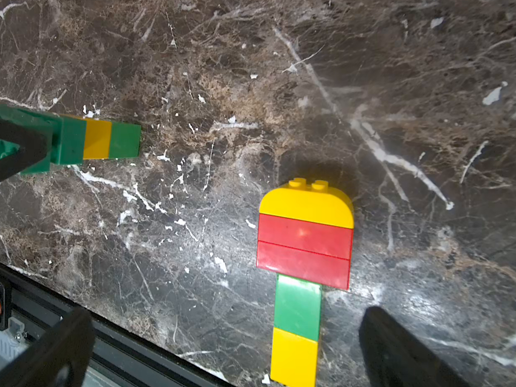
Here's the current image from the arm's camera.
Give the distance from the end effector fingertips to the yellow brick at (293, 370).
Close to 146 mm.
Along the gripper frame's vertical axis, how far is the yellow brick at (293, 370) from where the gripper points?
It's 126 mm down.
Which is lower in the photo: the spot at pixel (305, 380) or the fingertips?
In the photo, the spot at pixel (305, 380) appears lower than the fingertips.
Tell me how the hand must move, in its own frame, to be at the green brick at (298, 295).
Go 49 mm right, 77 mm down and 75 mm forward.
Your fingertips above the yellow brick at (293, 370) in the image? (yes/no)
Yes.
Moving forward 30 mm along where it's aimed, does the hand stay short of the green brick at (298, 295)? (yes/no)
yes
